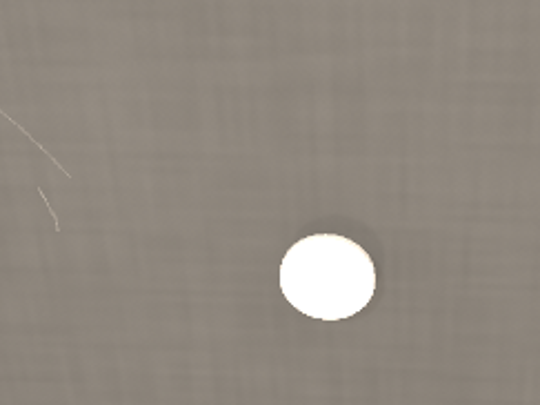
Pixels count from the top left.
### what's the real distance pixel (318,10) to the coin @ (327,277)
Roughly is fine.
5 cm

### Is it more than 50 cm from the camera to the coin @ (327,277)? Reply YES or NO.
NO

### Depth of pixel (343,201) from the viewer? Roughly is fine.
20 cm

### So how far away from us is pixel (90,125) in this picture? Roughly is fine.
20 cm

